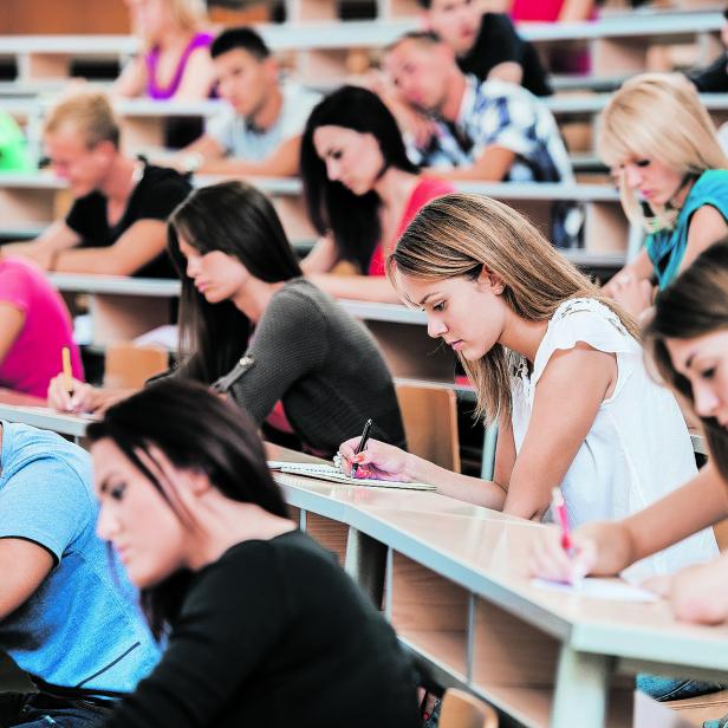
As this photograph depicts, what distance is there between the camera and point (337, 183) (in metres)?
8.04

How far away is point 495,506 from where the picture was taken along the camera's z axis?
16.4 feet

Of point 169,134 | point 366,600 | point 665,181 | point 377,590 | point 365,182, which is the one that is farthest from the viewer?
point 169,134

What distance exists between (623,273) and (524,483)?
2.83 metres

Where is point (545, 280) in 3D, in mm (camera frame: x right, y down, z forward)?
(310, -142, 4680)

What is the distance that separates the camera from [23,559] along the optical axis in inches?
155

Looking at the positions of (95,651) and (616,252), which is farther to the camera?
(616,252)

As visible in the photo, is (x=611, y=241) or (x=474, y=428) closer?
(x=474, y=428)

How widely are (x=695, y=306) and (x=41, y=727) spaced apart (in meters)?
1.50

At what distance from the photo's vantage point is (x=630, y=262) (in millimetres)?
7953

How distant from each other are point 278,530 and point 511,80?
7.76m

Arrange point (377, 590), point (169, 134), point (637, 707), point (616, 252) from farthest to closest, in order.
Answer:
1. point (169, 134)
2. point (616, 252)
3. point (377, 590)
4. point (637, 707)

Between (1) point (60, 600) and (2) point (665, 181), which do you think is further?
(2) point (665, 181)

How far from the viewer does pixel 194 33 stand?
41.9ft

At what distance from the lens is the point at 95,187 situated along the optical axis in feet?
33.2

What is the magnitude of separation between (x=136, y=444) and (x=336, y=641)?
310 millimetres

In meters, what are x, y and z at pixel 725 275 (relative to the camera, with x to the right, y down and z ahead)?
(0.40, -0.10, 3.04)

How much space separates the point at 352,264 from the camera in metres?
8.27

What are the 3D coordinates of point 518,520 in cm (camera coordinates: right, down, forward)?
(23, 23, 407)

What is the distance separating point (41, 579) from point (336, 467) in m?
1.23

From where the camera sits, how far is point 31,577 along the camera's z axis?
13.0 feet

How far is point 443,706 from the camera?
3.07m

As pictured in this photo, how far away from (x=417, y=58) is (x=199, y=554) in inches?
282
